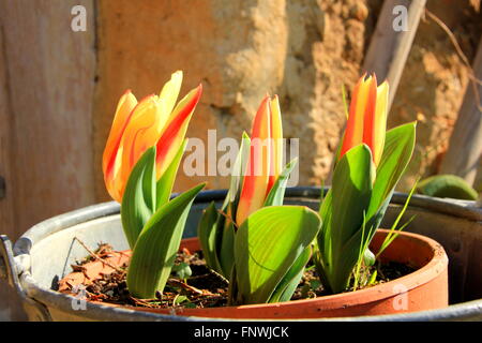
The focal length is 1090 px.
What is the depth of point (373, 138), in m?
0.627
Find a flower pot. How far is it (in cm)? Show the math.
Location: (334, 304)
Endpoints: (61, 282), (447, 282)
Span in pixels = 447 - 61 = 386 px
Actual span ≈ 21.8 cm
Depth = focal length · actual span / span in pixels = 1090 · 21.8 / 386 = 61.6 cm
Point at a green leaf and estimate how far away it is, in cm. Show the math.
Location: (345, 217)
Endpoints: (331, 289), (359, 145)
Span in pixels = √((359 - 331)² + (289 - 145)²) = 147 px
Actual span ≈ 8.6 cm
Depth = focal length · actual span / span in pixels = 1090 · 8.6 / 147 = 63.8 cm
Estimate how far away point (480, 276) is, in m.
0.695
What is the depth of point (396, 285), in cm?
60.7
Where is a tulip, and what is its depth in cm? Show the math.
Location: (147, 132)
Endpoints: (105, 184), (199, 85)
Span in pixels = √((199 - 105)² + (184 - 85)²) = 137 px
Actual span ≈ 8.1 cm
Depth = focal length · actual span / span in pixels = 1090 · 8.1 / 137 = 64.4 cm
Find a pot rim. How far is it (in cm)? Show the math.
Location: (346, 297)
Endpoints: (102, 303), (446, 268)
Span in pixels = √((446 - 102)² + (303 - 268)²) = 346 px
Actual span ≈ 19.6 cm
Depth = focal length · actual span / span in pixels = 1090 · 19.6 / 346 = 61.7 cm
